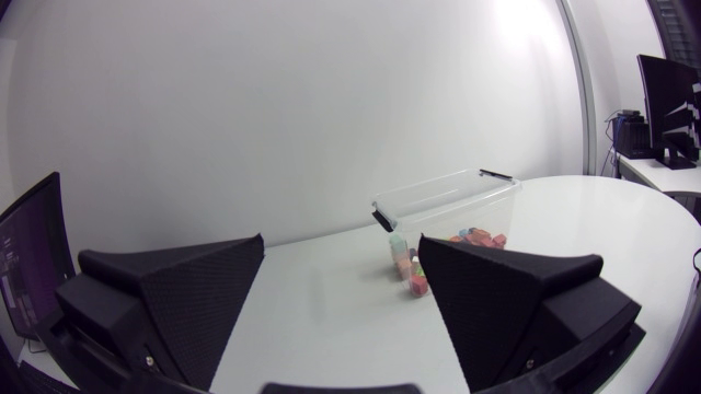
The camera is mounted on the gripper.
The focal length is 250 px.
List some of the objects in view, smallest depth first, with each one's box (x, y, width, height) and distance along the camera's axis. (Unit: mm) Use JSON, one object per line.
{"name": "clear plastic storage box", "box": [372, 170, 149, 127], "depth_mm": 372}
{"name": "red block", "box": [410, 275, 18, 22], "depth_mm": 413}

